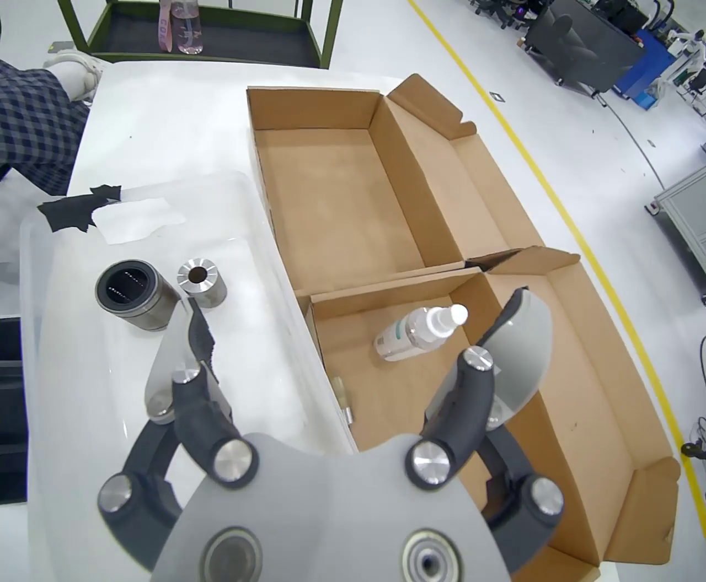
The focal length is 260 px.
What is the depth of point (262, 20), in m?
0.864
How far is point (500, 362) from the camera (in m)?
0.083
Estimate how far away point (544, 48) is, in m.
2.593
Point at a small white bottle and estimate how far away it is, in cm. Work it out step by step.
Pixel: (422, 330)
Opposite edges: (410, 312), (433, 349)
Size in pixels = √((433 − 410)² + (349 − 312)²) = 44 px
Physical size ≈ 3.7 cm
Distance from the camera = focal length × physical size ÷ size in pixels = 260 × 3.7 ÷ 44 = 21.9 cm
